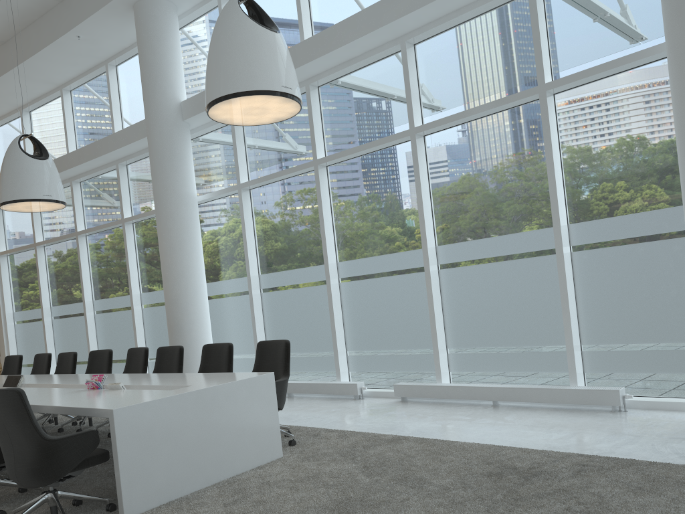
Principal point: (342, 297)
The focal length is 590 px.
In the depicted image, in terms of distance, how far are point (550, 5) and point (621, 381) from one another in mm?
3784

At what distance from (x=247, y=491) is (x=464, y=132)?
180 inches

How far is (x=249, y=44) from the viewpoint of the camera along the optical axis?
5.05 m

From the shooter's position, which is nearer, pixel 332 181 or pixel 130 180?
pixel 332 181

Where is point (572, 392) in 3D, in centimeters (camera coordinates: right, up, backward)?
(220, -90, -567)

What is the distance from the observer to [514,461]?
4.24m

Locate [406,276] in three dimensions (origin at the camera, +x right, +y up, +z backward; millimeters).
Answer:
(792, 273, -7354)

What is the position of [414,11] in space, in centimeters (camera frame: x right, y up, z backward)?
(77, 308, -637)

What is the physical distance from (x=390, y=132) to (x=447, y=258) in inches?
69.3

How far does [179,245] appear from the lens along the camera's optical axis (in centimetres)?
900

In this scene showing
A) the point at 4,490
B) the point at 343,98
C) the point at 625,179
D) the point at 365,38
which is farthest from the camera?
the point at 343,98

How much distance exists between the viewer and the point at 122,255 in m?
11.3

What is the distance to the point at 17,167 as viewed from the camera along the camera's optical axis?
8185 millimetres

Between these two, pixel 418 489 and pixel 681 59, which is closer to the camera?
pixel 418 489

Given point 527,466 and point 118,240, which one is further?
point 118,240

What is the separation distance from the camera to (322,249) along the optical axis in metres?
8.26

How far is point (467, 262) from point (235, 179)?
4.26 meters

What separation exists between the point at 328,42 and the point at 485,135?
7.56 ft

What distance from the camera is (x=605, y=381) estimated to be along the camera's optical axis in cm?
583

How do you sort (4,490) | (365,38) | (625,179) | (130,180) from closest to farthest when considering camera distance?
(4,490) < (625,179) < (365,38) < (130,180)

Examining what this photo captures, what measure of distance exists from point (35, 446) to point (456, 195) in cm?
495

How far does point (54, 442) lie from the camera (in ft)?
12.1

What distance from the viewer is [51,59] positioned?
10.7 metres
